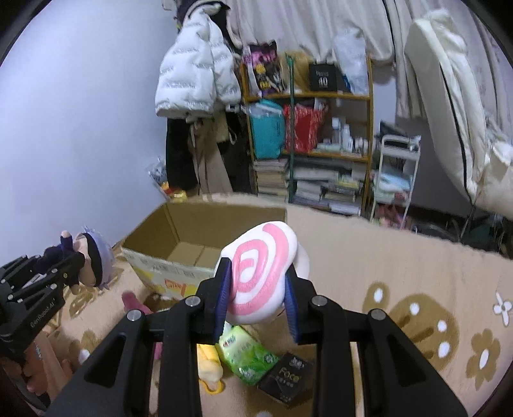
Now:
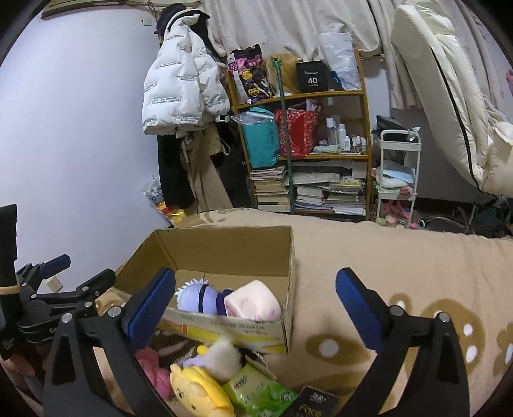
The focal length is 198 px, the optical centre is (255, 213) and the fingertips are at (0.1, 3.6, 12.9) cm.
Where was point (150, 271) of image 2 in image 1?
[157, 240]
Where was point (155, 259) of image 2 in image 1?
[161, 229]
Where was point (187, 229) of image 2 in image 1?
[195, 203]
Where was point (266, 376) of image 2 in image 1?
[252, 337]
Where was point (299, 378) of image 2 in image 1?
[282, 343]
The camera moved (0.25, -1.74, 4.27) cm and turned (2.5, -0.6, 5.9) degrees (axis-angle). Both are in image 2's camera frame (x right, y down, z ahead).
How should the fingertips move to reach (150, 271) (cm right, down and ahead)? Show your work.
Match in image 1: (157, 240)
Lens distortion: too large to triangulate
Depth by eye ~ 30.6 cm
Right of the camera ~ -18.6 cm
Down from the camera ~ 10.3 cm
Offset = (right, down, depth) - fingertips = (-18.6, 10.3, 30.6) - (0.1, 3.6, 12.9) = (-18.7, 6.7, 17.7) cm
Between the fingers? no
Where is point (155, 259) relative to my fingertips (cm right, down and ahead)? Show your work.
Match in image 1: (161, 229)
Lens distortion: too large to triangulate
Depth by eye ~ 32.1 cm
Right of the camera ~ -18.2 cm
Down from the camera ~ 8.3 cm
Offset = (right, down, depth) - fingertips = (-18.2, 8.3, 32.1) - (0.1, 3.6, 12.9) = (-18.3, 4.7, 19.2) cm
Between the fingers? no
